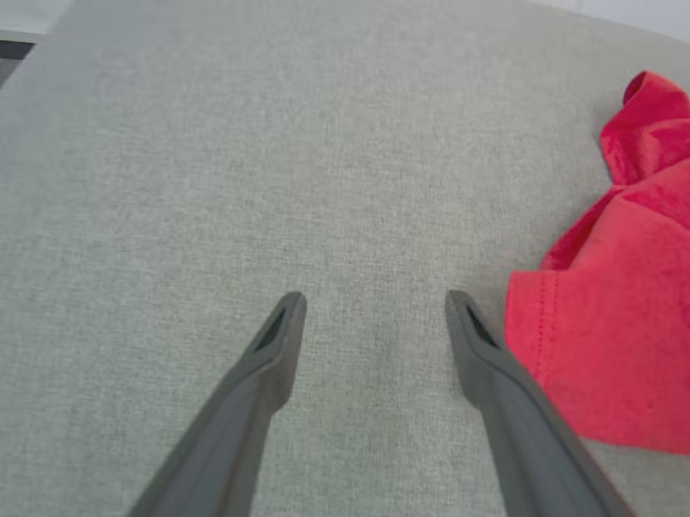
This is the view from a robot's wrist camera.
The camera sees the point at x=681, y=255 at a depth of 13 cm.
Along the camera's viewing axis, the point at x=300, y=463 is 12 cm out.
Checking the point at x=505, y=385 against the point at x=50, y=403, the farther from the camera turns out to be the point at x=50, y=403.
